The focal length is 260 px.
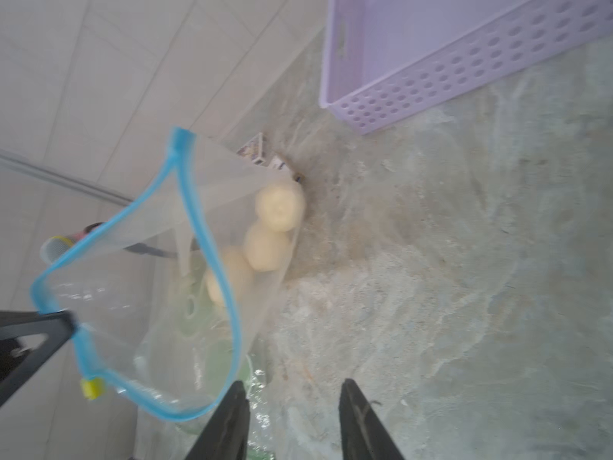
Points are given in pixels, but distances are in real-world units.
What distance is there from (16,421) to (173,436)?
0.39 metres

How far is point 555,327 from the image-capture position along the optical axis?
0.21 m

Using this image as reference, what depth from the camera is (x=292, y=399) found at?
1.142ft

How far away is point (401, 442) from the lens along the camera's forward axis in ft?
0.83

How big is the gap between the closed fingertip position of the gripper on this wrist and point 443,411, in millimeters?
226

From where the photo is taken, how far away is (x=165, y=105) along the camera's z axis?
64.4cm

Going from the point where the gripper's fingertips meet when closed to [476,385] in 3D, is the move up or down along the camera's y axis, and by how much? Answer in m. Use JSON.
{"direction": "down", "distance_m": 0.075}

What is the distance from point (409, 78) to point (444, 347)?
265 millimetres

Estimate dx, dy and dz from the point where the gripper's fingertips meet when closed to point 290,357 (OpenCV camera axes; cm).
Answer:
(-1.9, 11.9, 27.6)

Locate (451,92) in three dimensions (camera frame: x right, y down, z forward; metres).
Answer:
(0.165, -0.145, 0.310)

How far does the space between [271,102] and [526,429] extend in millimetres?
609

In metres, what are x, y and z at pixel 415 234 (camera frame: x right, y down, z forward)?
(0.124, 0.006, 0.301)

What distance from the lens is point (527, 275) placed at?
23.2 cm

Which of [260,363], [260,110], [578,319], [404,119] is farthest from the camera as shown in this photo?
[260,110]

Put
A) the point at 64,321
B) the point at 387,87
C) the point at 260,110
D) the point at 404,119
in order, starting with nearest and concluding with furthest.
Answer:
the point at 64,321
the point at 387,87
the point at 404,119
the point at 260,110

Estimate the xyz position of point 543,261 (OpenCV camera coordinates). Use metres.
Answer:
(0.200, 0.025, 0.228)

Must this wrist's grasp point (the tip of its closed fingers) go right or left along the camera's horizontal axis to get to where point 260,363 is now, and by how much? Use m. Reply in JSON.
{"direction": "left", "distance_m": 0.071}

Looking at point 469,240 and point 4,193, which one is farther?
point 4,193

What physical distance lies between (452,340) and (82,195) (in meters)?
1.05

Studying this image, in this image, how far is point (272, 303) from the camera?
0.42m

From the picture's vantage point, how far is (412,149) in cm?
33.1

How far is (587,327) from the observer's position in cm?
20.3

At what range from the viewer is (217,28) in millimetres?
530

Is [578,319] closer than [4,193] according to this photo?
Yes

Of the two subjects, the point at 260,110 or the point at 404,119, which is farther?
the point at 260,110

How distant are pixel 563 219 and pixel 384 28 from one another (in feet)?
1.14

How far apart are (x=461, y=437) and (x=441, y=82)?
0.33 m
